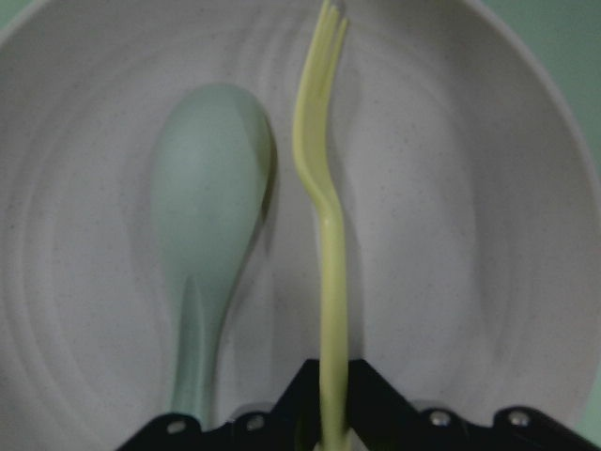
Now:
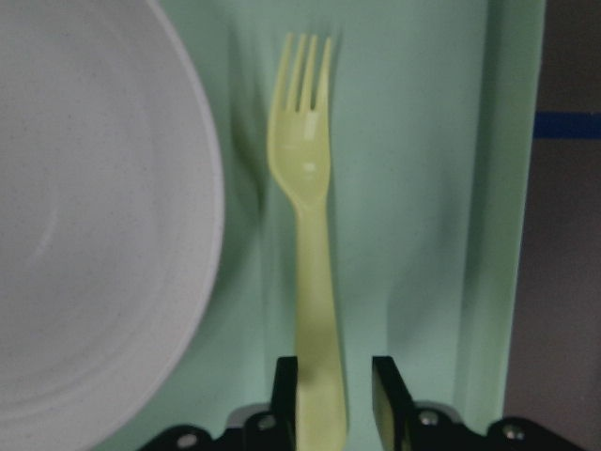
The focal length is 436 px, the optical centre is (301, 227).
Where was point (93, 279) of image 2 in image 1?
[412, 359]
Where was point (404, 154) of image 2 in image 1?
out of view
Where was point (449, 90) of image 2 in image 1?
out of view
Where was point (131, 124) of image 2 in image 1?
[452, 189]
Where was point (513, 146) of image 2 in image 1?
out of view
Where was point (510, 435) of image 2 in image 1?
on the gripper
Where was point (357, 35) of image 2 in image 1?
out of view
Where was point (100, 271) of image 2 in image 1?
[419, 350]
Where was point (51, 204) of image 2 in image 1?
[365, 284]
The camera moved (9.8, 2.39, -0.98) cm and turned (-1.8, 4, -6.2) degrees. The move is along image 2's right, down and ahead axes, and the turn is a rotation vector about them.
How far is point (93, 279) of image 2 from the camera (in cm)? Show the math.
Match in image 1: (412, 359)
Lens distortion: small
Without the rotation = (412, 359) rotated by (1.8, -4, 6.2) degrees = (366, 352)
Disparity in x = 366 - 93 = 273 px
Pixels from centre = 366 - 301 = 65 px
Depth = (focal length * move right - pixels from centre * move ahead) / disparity = (436 * 9.8 - 65 * (-0.98)) / 273 = (4272.8 - (-63.7)) / 273 = 4336.5 / 273 = 15.9 cm
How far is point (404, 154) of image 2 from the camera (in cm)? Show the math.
Match in image 1: out of view, so can't triangulate
Estimated depth ~ 16.2 cm
